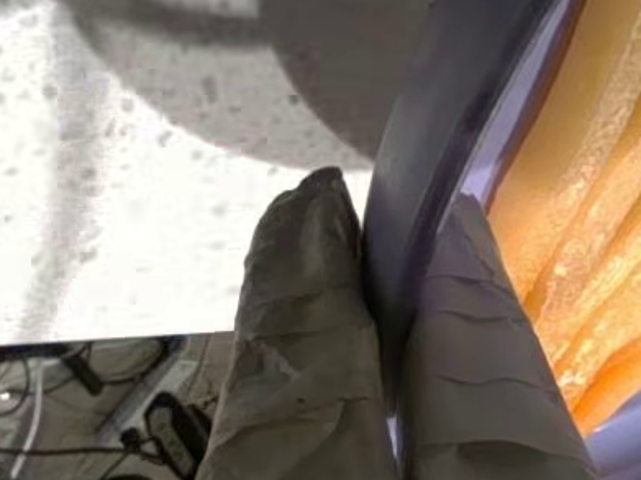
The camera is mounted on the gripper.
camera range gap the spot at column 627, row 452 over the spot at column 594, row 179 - 5.8 centimetres.
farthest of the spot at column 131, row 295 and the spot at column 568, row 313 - The spot at column 131, row 295.
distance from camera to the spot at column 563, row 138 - 14.5 centimetres.
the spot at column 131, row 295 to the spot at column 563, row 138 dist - 9.7 centimetres.
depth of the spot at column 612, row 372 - 18.3 centimetres.
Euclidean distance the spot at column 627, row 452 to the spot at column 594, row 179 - 7.9 centimetres.
